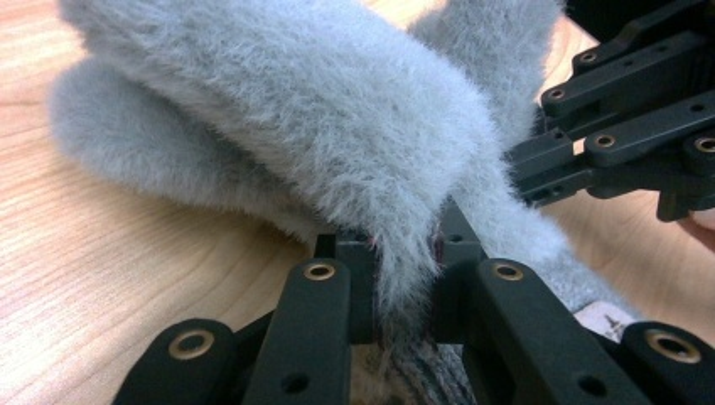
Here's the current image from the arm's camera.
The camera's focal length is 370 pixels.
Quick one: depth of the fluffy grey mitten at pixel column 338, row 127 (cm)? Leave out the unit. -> 8.3
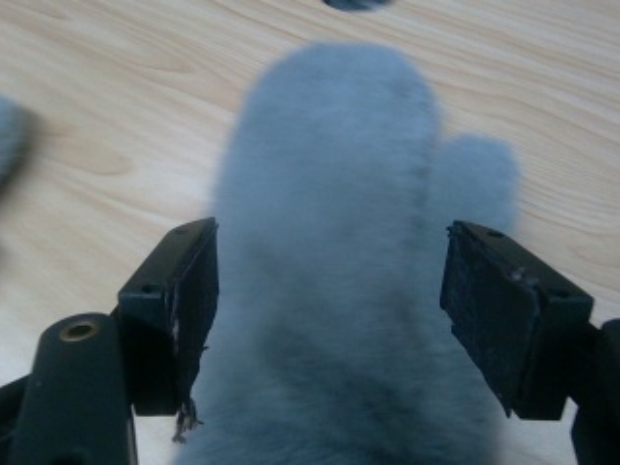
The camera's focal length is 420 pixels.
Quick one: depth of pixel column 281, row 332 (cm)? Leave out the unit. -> 15.0
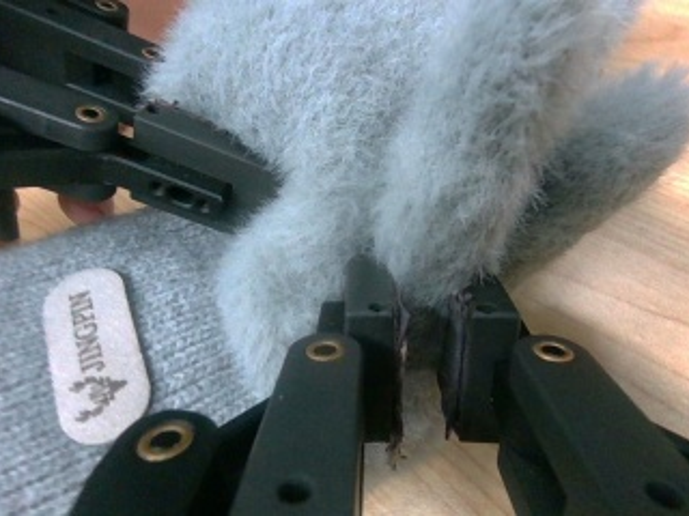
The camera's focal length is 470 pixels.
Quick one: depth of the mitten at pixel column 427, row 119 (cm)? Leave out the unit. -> 8.0
